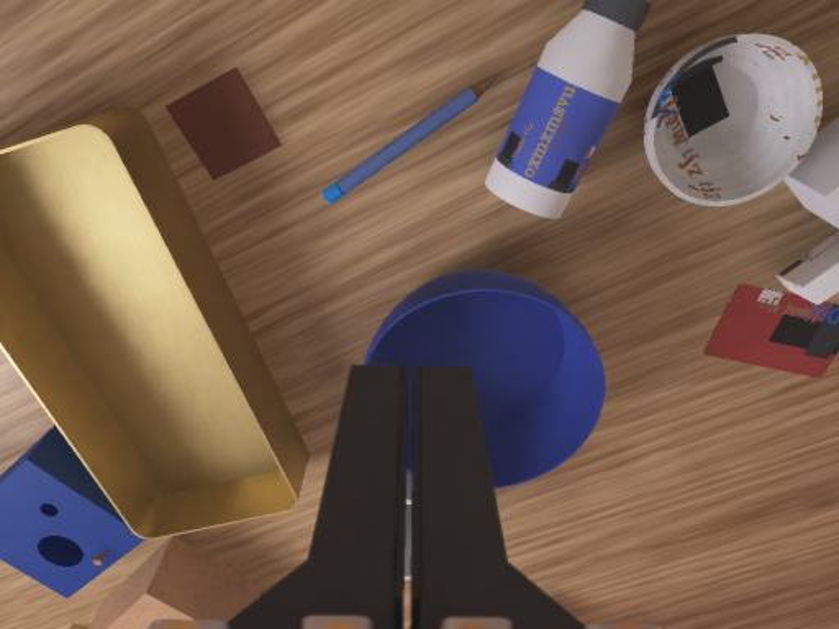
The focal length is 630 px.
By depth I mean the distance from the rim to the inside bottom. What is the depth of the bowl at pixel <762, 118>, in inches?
About 1.2 in.
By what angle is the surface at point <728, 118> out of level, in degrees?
About 0 deg.
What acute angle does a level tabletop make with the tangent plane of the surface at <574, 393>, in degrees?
About 74 deg.
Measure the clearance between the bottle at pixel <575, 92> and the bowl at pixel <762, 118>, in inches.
About 0.6 in.
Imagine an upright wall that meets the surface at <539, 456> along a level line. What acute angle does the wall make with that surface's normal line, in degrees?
About 83 deg.
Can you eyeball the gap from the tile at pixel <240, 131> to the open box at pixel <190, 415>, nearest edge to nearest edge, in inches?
About 0.6 in.
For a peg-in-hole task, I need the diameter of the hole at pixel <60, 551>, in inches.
About 1.3 in.
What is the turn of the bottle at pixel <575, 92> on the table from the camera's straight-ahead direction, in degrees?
About 19 deg.
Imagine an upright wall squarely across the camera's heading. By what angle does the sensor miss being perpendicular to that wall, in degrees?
About 29 deg.
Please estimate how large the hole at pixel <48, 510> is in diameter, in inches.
About 0.5 in.
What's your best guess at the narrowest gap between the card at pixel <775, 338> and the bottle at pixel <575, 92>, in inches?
About 5.3 in.
